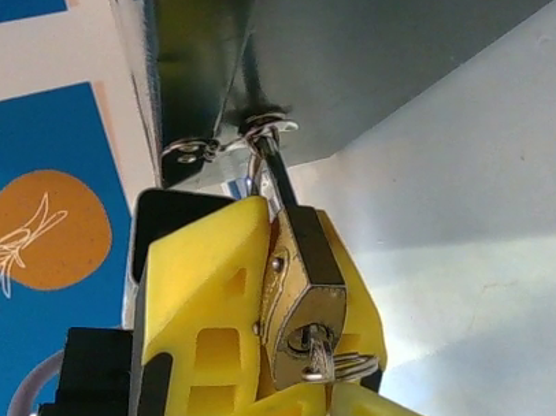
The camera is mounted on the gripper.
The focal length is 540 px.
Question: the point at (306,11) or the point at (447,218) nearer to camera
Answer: The point at (306,11), by the look of it.

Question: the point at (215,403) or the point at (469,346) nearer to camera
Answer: The point at (215,403), by the look of it.

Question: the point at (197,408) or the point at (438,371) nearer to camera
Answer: The point at (197,408), by the look of it.

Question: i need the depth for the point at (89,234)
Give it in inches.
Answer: Around 29.9 inches.

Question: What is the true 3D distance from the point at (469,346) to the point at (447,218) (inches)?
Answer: Looks like 2.1 inches.

